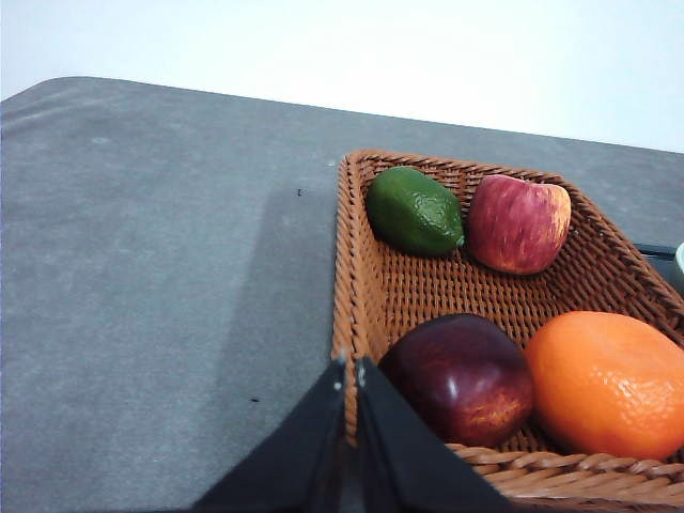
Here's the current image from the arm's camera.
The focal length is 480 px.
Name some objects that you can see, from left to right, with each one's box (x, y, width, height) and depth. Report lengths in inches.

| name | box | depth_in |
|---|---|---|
| brown wicker basket | [332, 150, 352, 361] | 13.0 |
| green avocado | [366, 166, 98, 90] | 13.8 |
| red apple | [378, 314, 155, 133] | 7.8 |
| red apple | [467, 175, 104, 100] | 13.1 |
| orange fruit | [525, 311, 159, 149] | 8.2 |

